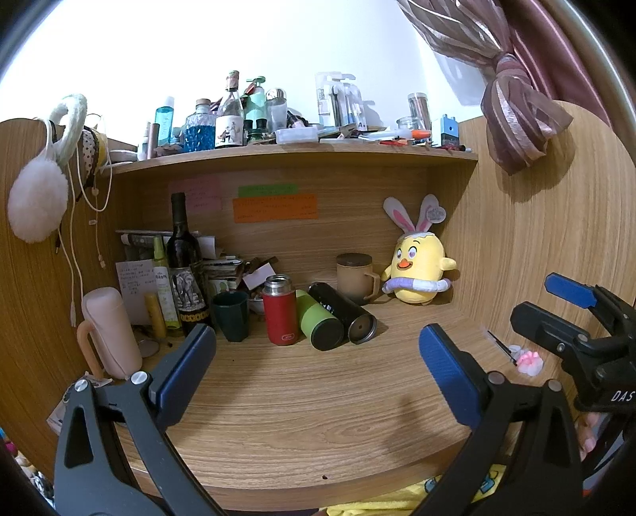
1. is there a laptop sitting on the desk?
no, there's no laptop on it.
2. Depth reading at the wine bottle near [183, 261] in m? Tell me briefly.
The wine bottle near [183, 261] sits 0.397 meters from the camera.
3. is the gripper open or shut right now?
it's open.
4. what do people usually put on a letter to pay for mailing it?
a postage stamp
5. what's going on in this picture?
black and blue gripper jaws are in front of a wooden desk with a shelf, crowded with bottles, cups and a yellow plush toy.
